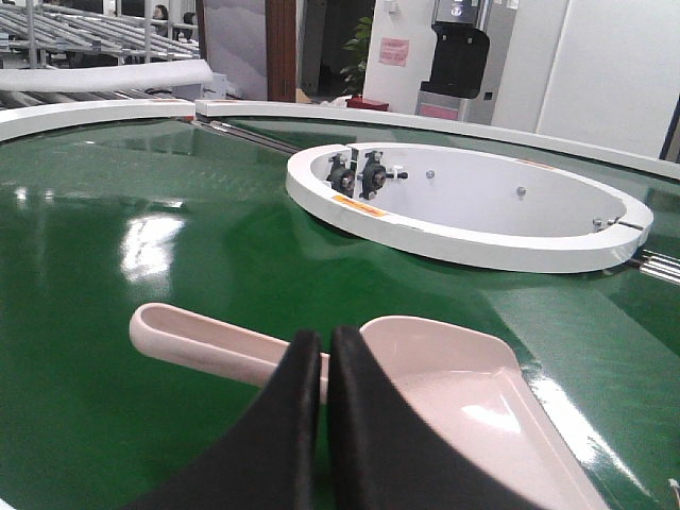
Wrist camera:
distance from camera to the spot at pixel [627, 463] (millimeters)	354
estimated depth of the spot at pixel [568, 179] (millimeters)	1041
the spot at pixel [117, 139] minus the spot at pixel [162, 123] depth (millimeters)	-212
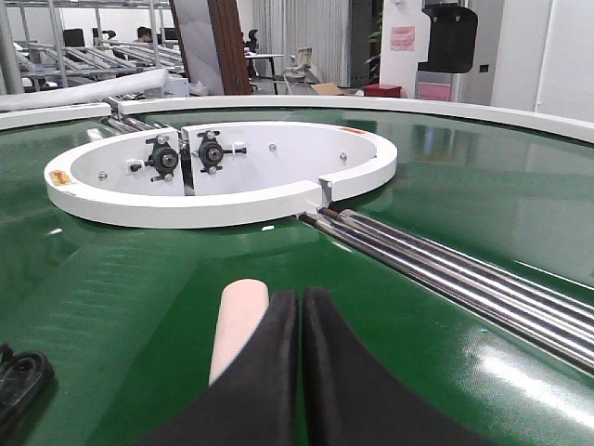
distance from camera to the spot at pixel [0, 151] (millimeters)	1058
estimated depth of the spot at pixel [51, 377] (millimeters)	356
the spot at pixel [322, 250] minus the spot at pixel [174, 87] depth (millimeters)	-1423
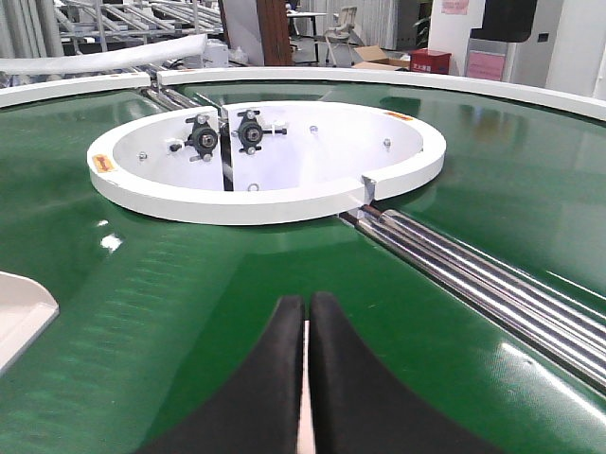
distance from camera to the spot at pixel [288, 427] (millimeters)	68
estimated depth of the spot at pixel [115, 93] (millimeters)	1413
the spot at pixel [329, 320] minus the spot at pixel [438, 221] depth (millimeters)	-560
